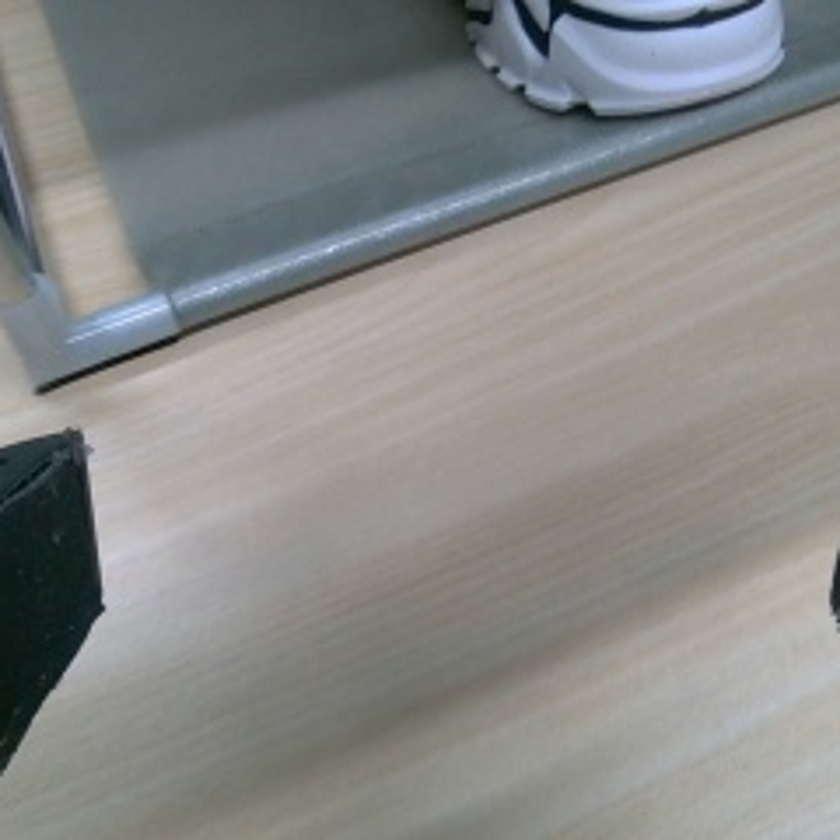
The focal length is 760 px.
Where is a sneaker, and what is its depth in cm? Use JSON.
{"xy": [621, 57], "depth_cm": 20.3}
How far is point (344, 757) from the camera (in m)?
0.137
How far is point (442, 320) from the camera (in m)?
0.189
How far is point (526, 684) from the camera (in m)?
0.143
